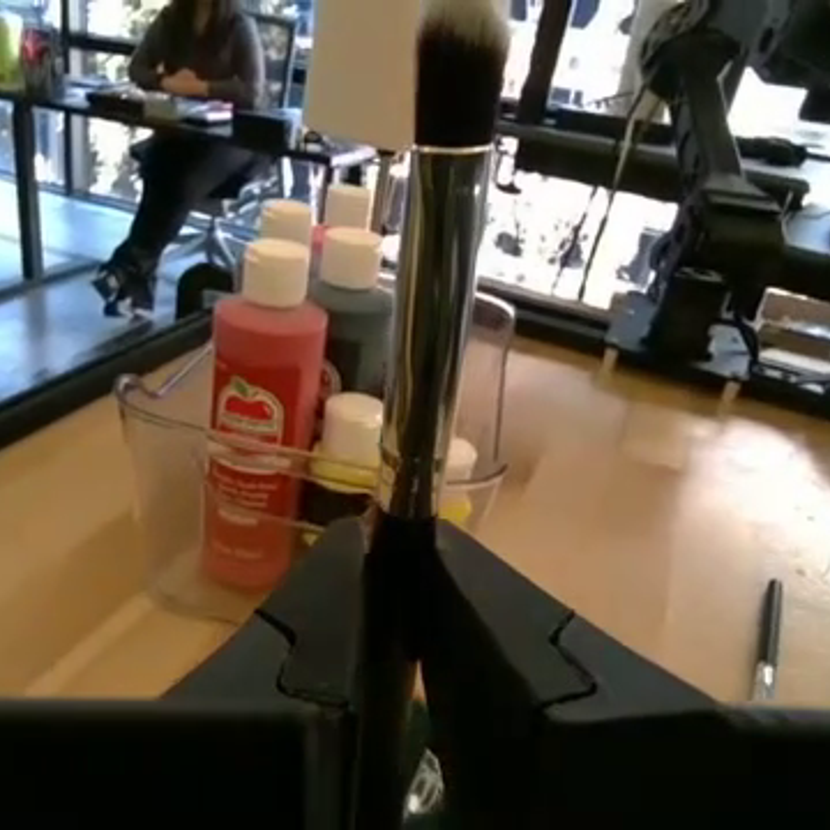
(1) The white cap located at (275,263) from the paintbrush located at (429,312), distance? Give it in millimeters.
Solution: approx. 230 mm
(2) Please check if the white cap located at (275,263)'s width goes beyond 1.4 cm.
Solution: yes
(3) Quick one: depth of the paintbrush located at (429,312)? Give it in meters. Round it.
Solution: approx. 0.08 m
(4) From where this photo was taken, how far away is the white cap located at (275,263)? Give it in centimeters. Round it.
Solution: approx. 30 cm
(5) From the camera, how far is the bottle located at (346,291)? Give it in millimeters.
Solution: approx. 346 mm
